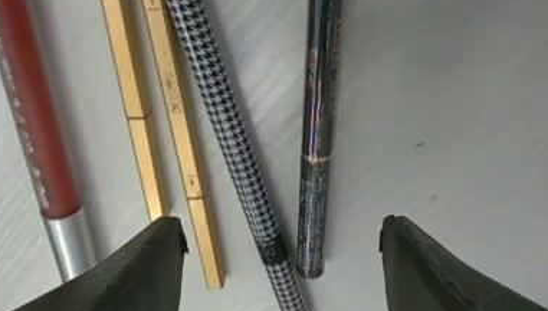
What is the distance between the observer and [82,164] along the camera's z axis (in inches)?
8.09

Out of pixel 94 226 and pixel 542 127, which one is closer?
pixel 542 127

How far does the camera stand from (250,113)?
18.9cm

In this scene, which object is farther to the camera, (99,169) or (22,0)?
(99,169)

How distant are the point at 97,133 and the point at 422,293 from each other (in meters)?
0.13

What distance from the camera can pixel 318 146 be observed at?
0.18 metres

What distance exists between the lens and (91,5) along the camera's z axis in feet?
0.58

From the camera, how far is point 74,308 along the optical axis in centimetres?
9.0

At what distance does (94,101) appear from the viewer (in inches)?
7.58

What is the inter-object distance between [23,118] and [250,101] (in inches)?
2.65

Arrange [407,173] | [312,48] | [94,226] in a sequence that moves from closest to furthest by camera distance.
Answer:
[312,48] → [407,173] → [94,226]

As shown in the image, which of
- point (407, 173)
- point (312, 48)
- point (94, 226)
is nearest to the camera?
point (312, 48)

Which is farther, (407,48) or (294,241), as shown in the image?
(294,241)

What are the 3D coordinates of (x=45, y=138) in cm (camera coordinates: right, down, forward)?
(-6.9, -0.5, 18.9)

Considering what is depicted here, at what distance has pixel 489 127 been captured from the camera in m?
0.18

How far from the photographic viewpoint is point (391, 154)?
19.2 centimetres

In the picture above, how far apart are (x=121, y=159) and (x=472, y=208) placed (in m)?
0.12

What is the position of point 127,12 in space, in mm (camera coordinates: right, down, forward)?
(-40, -40, 173)

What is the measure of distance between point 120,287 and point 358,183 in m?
0.11

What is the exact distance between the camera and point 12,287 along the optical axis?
0.24 metres

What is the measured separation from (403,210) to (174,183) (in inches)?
2.97

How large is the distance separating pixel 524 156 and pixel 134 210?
0.420ft

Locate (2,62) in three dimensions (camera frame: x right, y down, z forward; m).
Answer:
(-0.076, -0.026, 0.176)
